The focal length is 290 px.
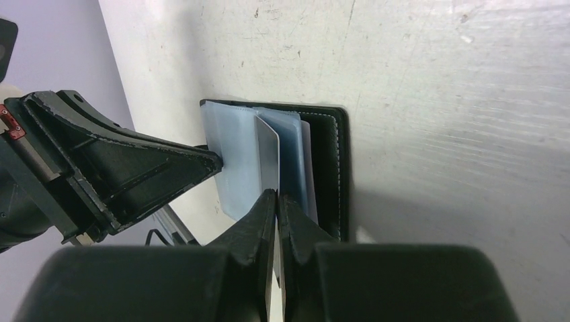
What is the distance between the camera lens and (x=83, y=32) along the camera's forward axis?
1.716 ft

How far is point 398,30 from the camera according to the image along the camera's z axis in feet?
0.313

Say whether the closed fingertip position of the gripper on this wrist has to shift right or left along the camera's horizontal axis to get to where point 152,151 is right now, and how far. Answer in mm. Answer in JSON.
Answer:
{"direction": "left", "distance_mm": 88}

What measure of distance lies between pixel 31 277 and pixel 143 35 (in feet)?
1.897

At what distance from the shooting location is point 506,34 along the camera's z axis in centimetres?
7.3

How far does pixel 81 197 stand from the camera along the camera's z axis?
0.605 ft

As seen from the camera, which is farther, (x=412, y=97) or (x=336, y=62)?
(x=336, y=62)

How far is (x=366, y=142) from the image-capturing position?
0.120m

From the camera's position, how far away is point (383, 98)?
0.108 m

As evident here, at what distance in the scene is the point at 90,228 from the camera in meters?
0.184

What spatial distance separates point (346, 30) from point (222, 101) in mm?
126

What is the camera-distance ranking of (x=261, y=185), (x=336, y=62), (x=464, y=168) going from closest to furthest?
(x=464, y=168) → (x=336, y=62) → (x=261, y=185)

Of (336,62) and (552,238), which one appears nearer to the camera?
(552,238)

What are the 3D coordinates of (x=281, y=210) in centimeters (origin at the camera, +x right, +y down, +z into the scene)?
(0.0, 1.9, 11.4)

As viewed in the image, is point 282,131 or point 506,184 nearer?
point 506,184

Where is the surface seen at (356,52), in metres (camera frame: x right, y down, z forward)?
(0.028, -0.041, 0.111)

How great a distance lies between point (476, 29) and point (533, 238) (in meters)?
0.061

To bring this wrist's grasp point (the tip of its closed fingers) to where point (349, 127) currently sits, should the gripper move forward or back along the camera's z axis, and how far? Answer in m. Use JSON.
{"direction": "back", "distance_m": 0.024}

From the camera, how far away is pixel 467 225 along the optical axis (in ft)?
0.316

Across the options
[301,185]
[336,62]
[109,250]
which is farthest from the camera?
[301,185]

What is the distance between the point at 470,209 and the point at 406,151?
0.028 meters

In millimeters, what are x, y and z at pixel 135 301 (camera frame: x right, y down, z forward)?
(-15, 15, 30)

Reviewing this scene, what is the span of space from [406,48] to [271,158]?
9.2cm

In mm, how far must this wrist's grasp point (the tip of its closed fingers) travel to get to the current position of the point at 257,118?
48

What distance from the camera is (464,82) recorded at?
0.085 m

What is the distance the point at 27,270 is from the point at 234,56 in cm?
68.8

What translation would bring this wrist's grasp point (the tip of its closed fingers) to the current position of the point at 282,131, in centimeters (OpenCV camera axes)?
(0.3, -3.3, 0.0)
